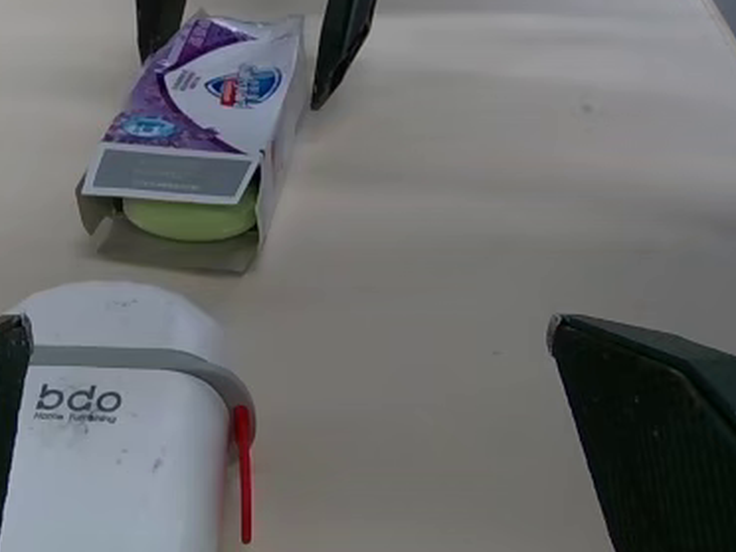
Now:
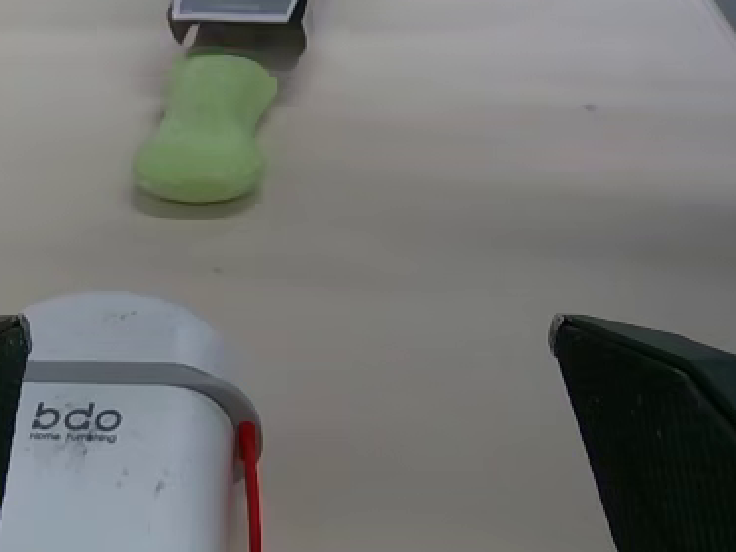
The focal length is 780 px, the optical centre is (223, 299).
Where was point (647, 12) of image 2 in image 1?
[649, 16]
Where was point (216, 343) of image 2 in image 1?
[214, 331]
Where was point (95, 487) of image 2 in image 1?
[96, 464]
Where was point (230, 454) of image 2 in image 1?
[225, 436]
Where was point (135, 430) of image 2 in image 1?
[134, 411]
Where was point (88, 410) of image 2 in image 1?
[89, 392]
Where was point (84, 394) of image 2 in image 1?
[86, 377]
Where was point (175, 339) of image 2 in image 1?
[174, 326]
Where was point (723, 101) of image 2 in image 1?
[719, 105]
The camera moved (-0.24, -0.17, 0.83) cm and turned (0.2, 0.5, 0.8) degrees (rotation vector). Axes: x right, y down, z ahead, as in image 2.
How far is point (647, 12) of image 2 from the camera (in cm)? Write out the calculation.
Same point in image 1: (649, 16)
Lens distortion: too large to triangulate
Estimated depth ≈ 41.0 cm
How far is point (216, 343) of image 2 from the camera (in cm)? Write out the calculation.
Same point in image 1: (214, 331)
Lens distortion: small
Without the rotation = (214, 331) rotated by (-0.2, -0.5, -0.8) degrees = (208, 334)
Disparity in y = 334 - 343 = -9 px, too small to triangulate
Estimated depth ≈ 19.0 cm
